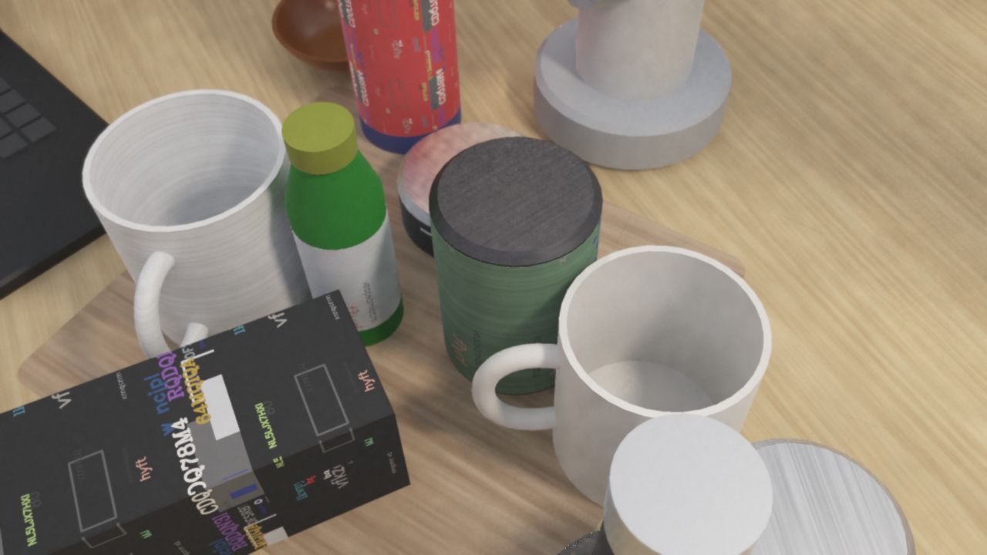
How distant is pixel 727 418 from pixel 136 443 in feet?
0.759

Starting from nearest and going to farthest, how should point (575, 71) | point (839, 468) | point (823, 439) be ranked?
1. point (839, 468)
2. point (823, 439)
3. point (575, 71)

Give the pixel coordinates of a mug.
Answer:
[190,183]

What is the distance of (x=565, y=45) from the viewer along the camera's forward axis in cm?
55.6

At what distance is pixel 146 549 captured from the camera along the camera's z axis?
1.171 feet

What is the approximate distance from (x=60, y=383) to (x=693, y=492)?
386 millimetres

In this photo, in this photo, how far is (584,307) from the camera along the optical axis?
1.288 feet

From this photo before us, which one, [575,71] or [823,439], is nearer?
[823,439]

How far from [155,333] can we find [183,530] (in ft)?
0.282

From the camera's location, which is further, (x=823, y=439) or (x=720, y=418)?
(x=823, y=439)

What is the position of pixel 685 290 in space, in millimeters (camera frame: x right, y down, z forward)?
(85, 6, 399)

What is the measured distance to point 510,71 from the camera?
0.595 m

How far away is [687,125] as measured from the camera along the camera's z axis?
0.514 metres

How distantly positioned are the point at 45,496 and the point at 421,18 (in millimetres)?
290

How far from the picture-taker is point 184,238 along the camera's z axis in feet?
1.279

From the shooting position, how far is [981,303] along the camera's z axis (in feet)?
1.551

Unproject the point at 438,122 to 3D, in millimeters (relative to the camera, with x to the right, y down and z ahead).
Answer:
(-33, -92, 538)

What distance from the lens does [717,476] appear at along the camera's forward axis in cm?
16.9
